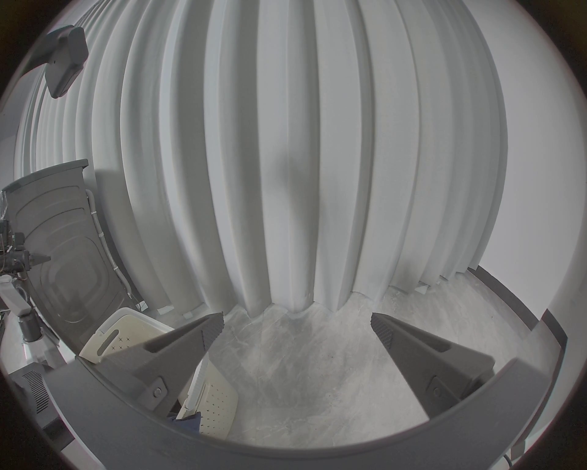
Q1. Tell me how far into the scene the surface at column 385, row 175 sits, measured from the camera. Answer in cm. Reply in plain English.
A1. The depth is 54.1cm.

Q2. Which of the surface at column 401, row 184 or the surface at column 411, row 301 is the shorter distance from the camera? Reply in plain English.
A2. The surface at column 401, row 184 sits closer.

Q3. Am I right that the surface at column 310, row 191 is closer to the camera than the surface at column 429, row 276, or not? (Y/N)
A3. Y

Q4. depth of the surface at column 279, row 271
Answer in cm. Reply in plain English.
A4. 65.3cm.

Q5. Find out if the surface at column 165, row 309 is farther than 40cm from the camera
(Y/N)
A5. Y

